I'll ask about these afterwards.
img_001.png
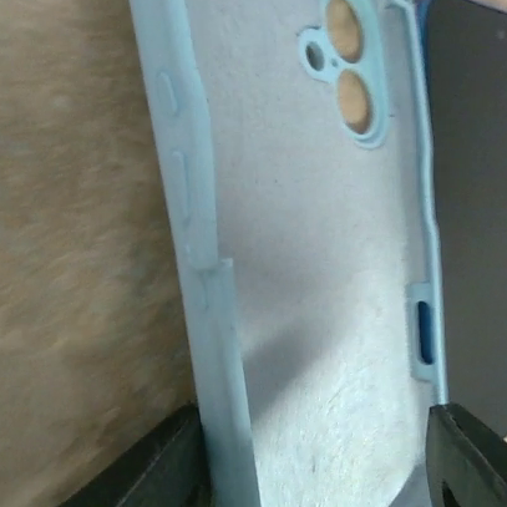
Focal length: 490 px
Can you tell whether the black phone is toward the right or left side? right
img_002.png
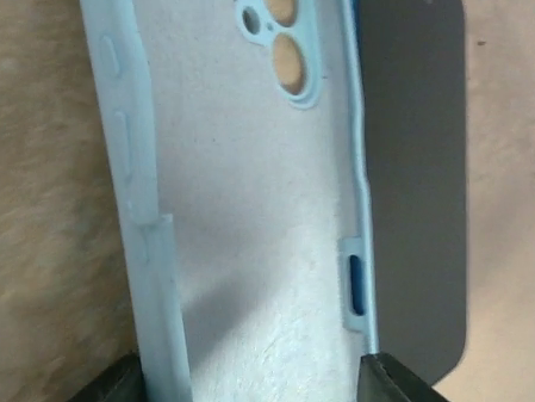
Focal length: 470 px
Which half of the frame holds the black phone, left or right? right
